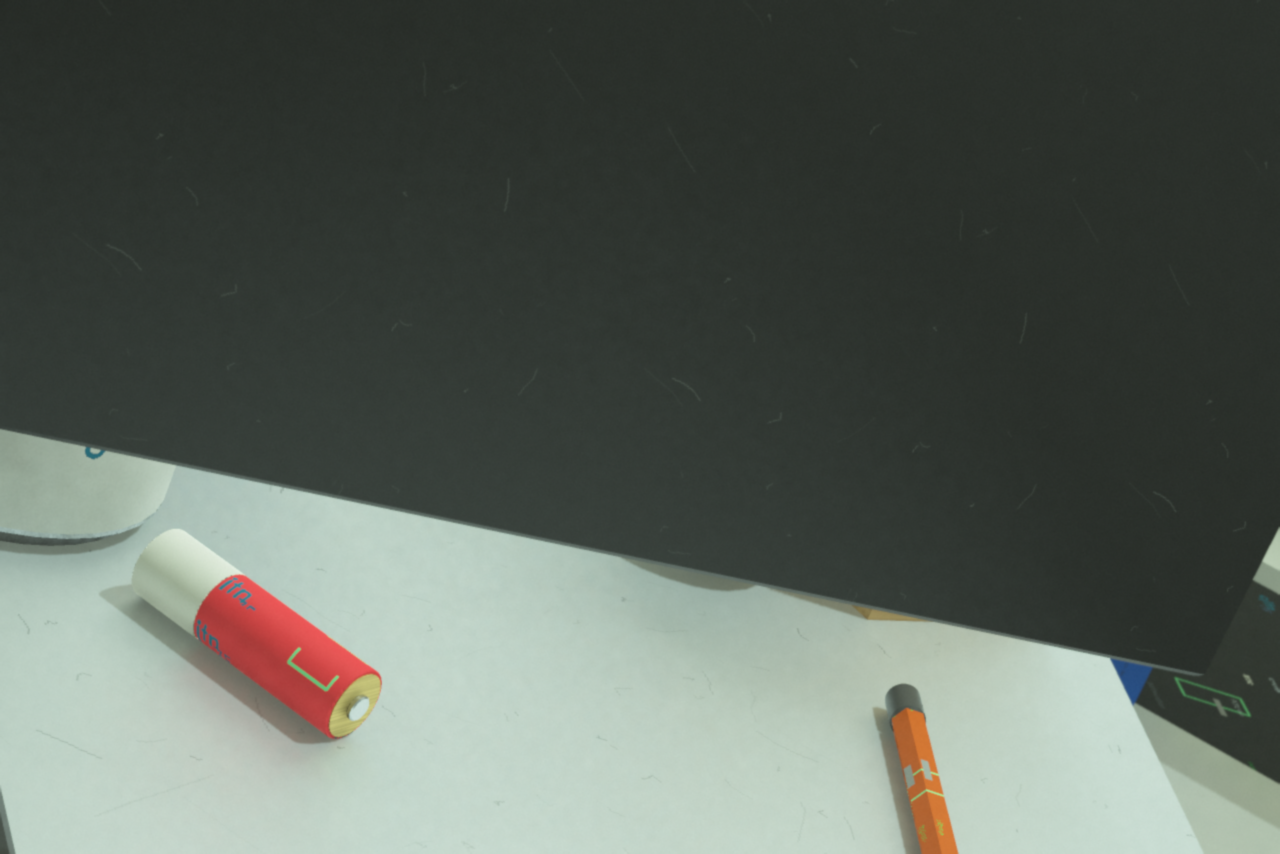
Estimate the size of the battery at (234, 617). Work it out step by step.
Physical size ≈ 5.2 cm
Edges: (143, 551), (368, 715)
Size in the image = √((368 - 143)² + (715 - 551)²) = 278 px
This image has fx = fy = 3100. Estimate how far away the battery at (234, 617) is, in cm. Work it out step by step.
Distance = focal length · physical size / size in the image = 3100 · 5.2 / 278 = 58.0 cm
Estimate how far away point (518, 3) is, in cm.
41.2
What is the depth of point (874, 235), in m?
0.445
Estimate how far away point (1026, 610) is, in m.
0.486
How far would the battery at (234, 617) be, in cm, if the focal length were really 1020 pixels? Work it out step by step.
Distance = focal length · physical size / size in the image = 1020 · 5.2 / 278 = 19.1 cm
